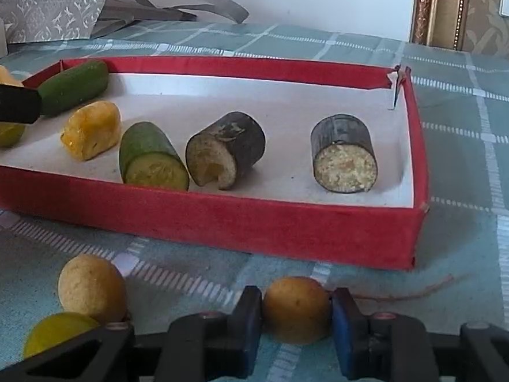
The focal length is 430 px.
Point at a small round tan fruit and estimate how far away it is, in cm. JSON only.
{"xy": [295, 304], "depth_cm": 13.2}
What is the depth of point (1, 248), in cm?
19.2
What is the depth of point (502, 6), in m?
0.56
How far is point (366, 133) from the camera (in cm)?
23.8
